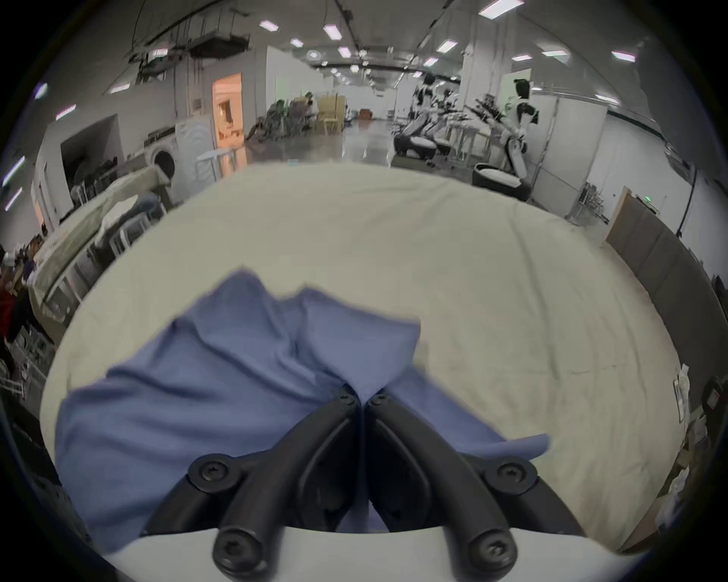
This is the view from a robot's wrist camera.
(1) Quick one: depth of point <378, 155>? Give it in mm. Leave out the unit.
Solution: 3284
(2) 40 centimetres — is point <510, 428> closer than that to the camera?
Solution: yes
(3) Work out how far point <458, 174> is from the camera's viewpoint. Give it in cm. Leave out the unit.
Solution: 278.6
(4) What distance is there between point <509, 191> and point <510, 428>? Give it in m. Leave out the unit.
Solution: 2.595
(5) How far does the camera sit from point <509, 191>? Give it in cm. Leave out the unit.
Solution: 188.0
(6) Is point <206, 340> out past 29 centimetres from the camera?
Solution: no
